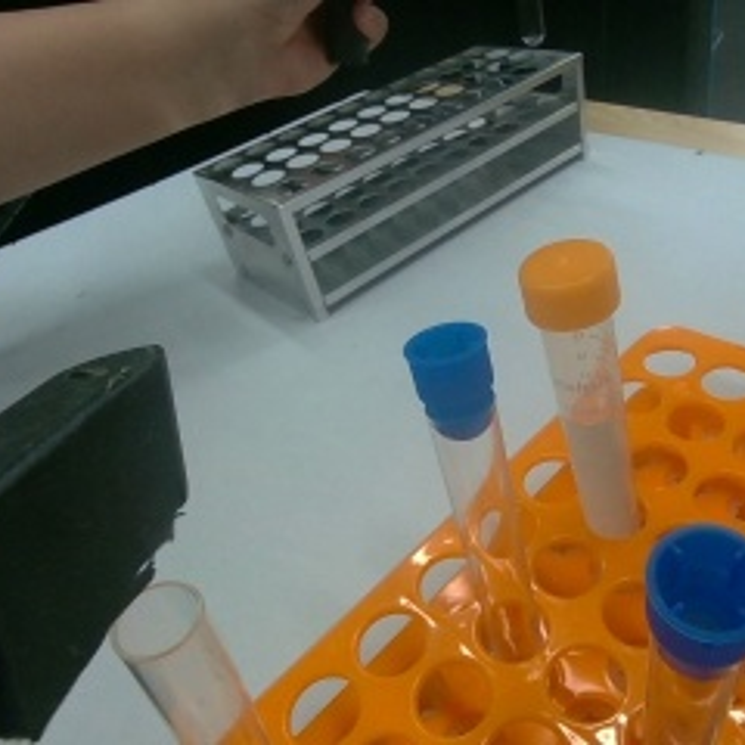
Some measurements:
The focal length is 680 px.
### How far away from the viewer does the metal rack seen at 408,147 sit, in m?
It's 0.383 m away.

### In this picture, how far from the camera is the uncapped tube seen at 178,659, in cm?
It's 10.8 cm away.

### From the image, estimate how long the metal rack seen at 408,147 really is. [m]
It comes to about 0.264 m.

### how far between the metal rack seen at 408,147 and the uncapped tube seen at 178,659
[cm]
roughly 32.6 cm

